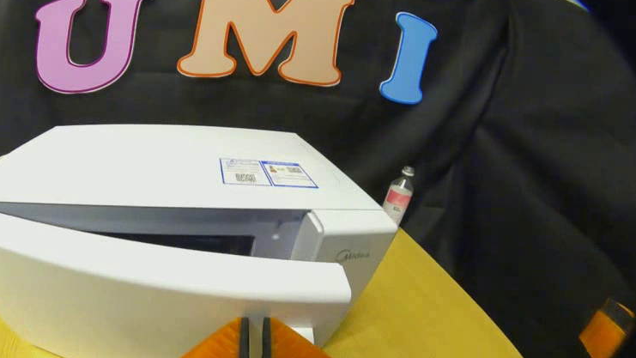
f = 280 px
Operator: Determine whether the spot at pixel [78, 106] is positioned at a distance of less than 10 inches from the camera.
Robot: No
Operator: Who is nearer to the camera, the spot at pixel [262, 172] or the spot at pixel [198, 214]?
Robot: The spot at pixel [198, 214]
Operator: What is the distance between the camera and the white microwave at [154, 175], in inches?
Robot: 7.7 inches
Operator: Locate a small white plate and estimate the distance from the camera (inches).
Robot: Not visible
